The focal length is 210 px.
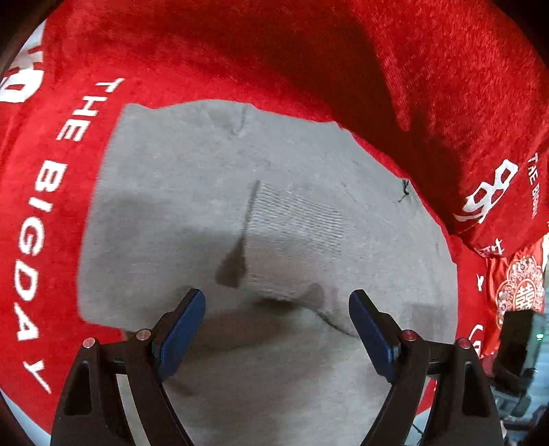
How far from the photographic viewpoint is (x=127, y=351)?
0.184 ft

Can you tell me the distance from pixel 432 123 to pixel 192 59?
0.814 ft

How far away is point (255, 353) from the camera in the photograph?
0.383ft

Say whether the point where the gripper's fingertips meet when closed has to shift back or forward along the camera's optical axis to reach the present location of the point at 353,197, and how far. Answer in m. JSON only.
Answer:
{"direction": "forward", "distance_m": 0.050}

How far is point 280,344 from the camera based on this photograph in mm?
124

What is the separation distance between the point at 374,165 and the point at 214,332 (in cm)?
22.4

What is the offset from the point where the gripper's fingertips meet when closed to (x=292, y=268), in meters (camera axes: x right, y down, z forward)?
(0.011, -0.011, 0.007)

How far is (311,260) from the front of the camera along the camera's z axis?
5.74 inches

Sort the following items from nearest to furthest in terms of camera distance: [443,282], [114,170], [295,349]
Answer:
[114,170], [295,349], [443,282]

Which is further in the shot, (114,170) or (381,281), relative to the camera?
(381,281)

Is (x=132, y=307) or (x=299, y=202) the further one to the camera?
(x=299, y=202)

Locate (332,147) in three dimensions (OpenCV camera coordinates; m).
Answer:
(0.054, -0.081, 0.184)

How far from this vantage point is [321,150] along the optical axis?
0.176m

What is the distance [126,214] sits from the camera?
0.319 feet

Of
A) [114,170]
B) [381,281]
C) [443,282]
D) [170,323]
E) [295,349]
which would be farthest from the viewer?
[443,282]

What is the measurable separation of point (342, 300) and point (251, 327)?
0.073 metres

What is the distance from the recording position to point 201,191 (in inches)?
4.77

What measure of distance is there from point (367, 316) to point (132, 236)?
0.128 m

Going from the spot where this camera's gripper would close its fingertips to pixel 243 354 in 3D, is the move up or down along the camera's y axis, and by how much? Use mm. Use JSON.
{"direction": "down", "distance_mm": 40}

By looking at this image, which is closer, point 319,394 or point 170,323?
point 170,323

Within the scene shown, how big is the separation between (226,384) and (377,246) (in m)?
0.168

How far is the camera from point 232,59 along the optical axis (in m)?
0.143

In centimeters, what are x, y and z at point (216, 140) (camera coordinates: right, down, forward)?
(-4.1, -6.4, 13.2)

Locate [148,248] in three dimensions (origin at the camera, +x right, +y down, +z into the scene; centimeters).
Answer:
(-6.9, 0.8, 10.0)

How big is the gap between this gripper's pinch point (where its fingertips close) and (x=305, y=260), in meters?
0.029

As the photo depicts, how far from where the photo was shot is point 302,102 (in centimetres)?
18.6

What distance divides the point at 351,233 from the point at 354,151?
0.094 meters
